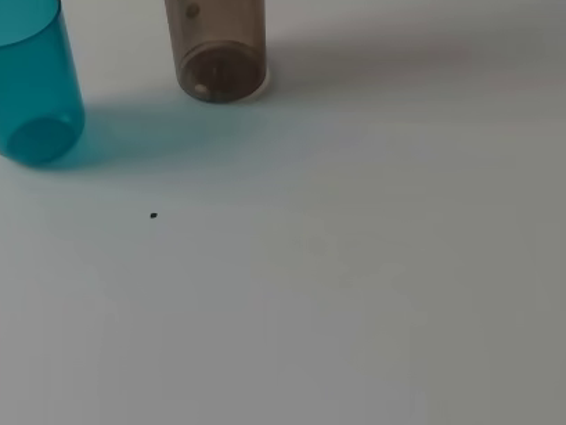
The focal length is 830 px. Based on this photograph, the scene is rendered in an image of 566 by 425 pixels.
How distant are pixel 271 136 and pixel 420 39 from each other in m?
0.143

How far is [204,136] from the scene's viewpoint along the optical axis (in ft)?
1.758

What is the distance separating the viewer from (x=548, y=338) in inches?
16.93

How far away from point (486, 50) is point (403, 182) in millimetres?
144

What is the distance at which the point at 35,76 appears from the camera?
47.3 cm

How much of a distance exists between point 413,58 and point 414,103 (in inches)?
1.85

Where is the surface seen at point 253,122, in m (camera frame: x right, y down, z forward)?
(-0.019, -0.059, 0.545)

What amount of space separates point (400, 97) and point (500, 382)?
21.7 centimetres

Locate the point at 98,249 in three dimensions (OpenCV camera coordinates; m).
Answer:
(-0.106, 0.021, 0.474)

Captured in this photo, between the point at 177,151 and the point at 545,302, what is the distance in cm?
23.6

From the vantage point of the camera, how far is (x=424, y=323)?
17.17 inches

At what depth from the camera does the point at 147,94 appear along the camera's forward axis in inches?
22.23

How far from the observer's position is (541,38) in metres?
0.597

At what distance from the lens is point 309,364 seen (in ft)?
1.380

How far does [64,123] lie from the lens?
1.679 feet

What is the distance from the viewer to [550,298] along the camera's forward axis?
1.464 feet

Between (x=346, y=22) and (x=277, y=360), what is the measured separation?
293 mm

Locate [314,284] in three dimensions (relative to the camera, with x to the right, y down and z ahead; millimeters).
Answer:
(17, 39, 455)
